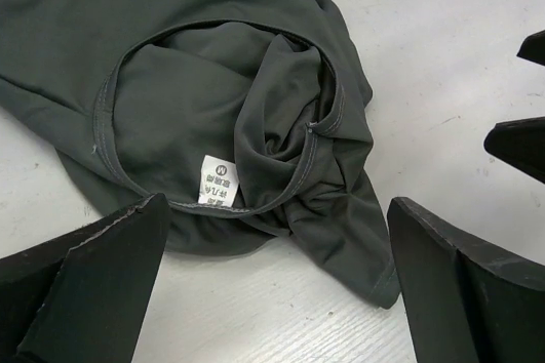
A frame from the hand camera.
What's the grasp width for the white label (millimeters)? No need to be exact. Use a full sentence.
The width of the white label is 23 mm.

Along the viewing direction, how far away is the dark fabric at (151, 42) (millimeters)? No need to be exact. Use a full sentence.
The distance between the lens and the dark fabric at (151, 42) is 280 mm.

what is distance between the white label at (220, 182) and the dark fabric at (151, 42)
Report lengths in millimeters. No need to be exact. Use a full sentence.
The distance of the white label at (220, 182) from the dark fabric at (151, 42) is about 113 mm.

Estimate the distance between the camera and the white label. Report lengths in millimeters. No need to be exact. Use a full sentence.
From the viewpoint of this photo, the white label is 251 mm away.

